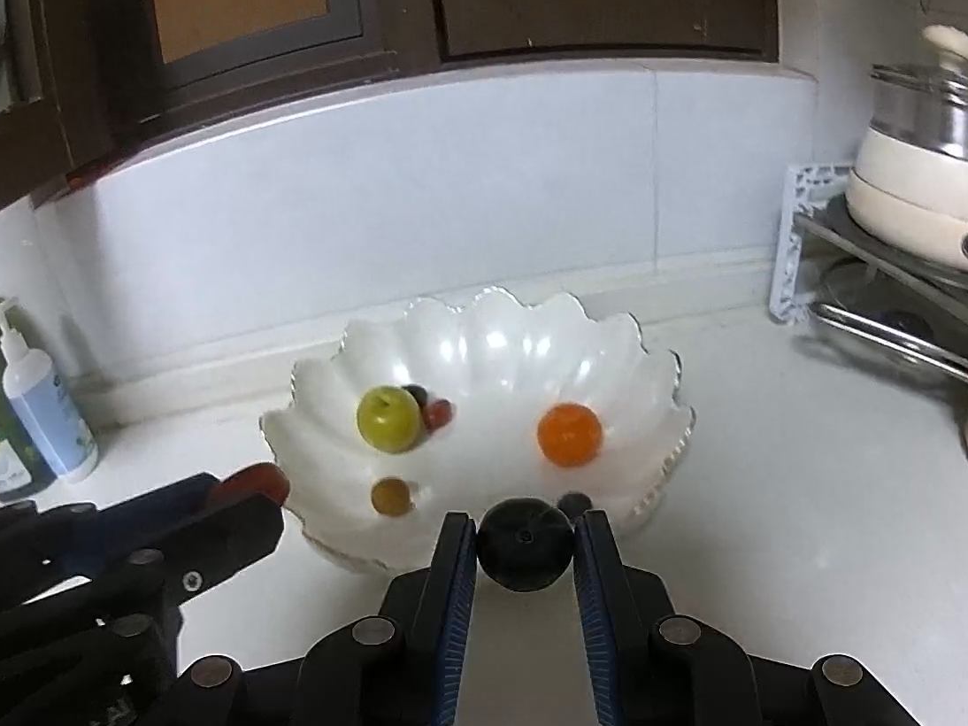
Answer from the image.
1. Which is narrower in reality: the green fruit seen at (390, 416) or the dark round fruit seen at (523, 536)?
The dark round fruit
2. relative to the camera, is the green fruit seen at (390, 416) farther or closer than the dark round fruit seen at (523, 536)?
Farther
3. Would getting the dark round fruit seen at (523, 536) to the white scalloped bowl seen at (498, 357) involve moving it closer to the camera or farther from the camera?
Farther
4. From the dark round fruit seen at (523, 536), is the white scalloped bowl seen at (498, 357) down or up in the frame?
Up
